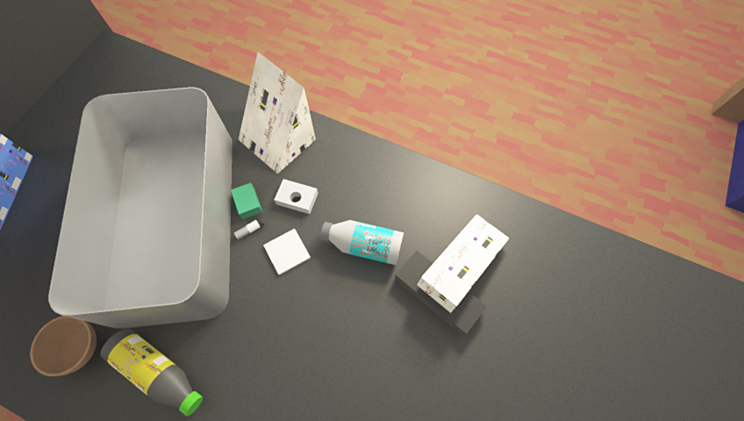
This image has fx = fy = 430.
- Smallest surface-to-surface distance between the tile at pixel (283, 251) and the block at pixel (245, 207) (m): 0.059
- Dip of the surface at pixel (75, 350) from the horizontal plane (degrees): 0
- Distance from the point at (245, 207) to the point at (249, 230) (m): 0.039
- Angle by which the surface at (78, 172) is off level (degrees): 90
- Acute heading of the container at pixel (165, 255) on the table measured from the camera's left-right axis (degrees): 84
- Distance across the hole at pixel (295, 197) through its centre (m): 0.021
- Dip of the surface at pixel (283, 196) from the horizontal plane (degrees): 0
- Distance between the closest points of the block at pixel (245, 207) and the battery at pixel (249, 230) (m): 0.012
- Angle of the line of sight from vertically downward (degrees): 23
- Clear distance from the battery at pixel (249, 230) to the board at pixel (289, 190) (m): 0.037
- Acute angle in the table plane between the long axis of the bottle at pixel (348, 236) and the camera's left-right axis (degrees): 14
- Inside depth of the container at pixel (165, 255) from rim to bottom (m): 0.124
